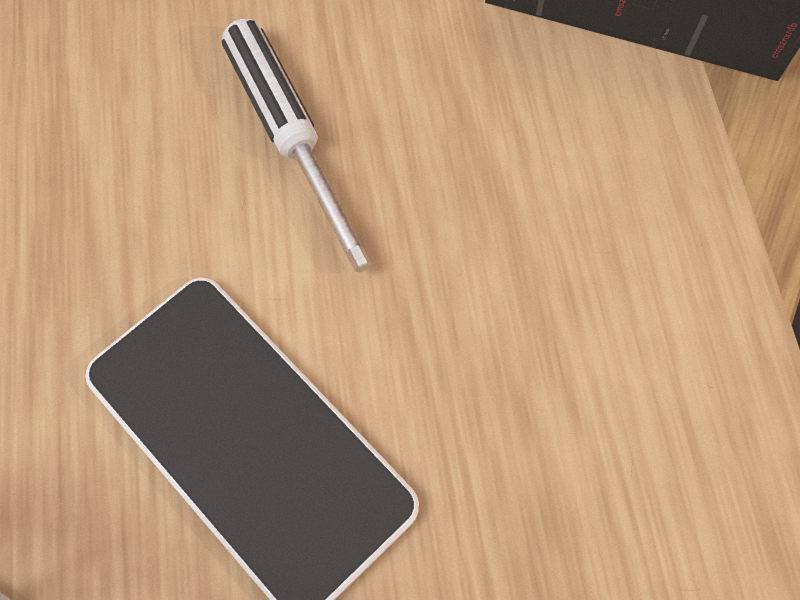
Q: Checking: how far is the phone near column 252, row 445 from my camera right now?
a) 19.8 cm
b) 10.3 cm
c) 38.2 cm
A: c) 38.2 cm
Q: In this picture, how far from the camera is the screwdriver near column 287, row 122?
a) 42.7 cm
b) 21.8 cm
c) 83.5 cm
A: a) 42.7 cm
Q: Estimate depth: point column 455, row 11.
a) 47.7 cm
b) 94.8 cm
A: a) 47.7 cm
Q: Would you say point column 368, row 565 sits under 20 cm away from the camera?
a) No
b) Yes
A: a) No
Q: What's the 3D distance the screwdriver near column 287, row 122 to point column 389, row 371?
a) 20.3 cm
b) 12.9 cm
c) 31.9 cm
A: b) 12.9 cm
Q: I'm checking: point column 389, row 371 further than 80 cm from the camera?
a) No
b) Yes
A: a) No
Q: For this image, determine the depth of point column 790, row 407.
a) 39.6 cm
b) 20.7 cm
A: a) 39.6 cm
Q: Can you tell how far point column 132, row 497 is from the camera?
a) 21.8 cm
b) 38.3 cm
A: b) 38.3 cm
